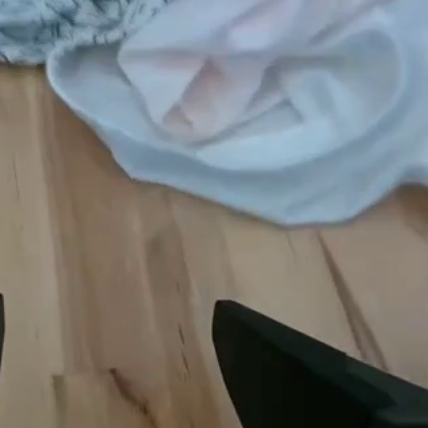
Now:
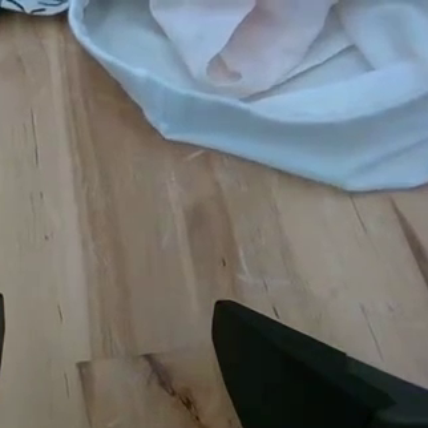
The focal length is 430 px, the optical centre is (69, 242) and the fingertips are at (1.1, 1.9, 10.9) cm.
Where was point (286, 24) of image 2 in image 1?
[231, 80]
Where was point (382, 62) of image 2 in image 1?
[308, 116]
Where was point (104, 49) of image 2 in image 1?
[77, 98]
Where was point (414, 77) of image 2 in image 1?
[332, 130]
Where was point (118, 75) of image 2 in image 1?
[88, 122]
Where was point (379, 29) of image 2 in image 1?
[306, 87]
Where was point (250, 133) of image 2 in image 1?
[202, 177]
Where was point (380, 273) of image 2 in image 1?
[307, 296]
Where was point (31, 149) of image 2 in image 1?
[12, 184]
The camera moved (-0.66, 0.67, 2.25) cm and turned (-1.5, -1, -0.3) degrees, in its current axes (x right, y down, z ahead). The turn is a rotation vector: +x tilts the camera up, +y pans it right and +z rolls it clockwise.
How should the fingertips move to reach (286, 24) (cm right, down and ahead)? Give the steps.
Same point in image 1: (231, 80)
Lens distortion: small
Corrected for the turn = (231, 80) rotated by (1.5, 1, 0.3) degrees = (242, 67)
Shift in x = 242 − 286 = -44 px
Pixels from centre = 242 − 69 = 173 px
Depth = (focal length × move right − pixels from centre × move ahead) / shift = (430 × (-0.66) − 173 × 2.25) / (-44) = (-283.8 − 389.25) / (-44) = -673.05 / (-44) = 15.3 cm
Right of the camera = (x − centre x) × depth / focal length = (286 − 69) × 15.3 / 430 = 7.7 cm
Down from the camera = (y − centre y) × depth / focal length = (24 − 242) × 15.3 / 430 = -7.8 cm
Offset = (right, down, depth) − fingertips = (7.7, -7.8, 15.3) − (1.1, 1.9, 10.9) = (6.6, -9.7, 4.4) cm
Would closing now pinch that exact spot? no
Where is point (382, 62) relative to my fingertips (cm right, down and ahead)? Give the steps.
Same point in image 1: (308, 116)
Lens distortion: small
Corrected for the turn = (308, 116) rotated by (1.5, 1, 0.3) degrees = (321, 104)
Shift in x = 321 − 382 = -61 px
Pixels from centre = 321 − 69 = 252 px
Depth = (focal length × move right − pixels from centre × move ahead) / shift = (430 × (-0.66) − 252 × 2.25) / (-61) = (-283.8 − 567) / (-61) = -850.8 / (-61) = 13.9 cm
Right of the camera ≈ 10.3 cm
Down from the camera ≈ -5.9 cm
Offset = (right, down, depth) − fingertips = (10.3, -5.9, 13.9) − (1.1, 1.9, 10.9) = (9.2, -7.8, 3.0) cm
Would closing now pinch that exact spot? no
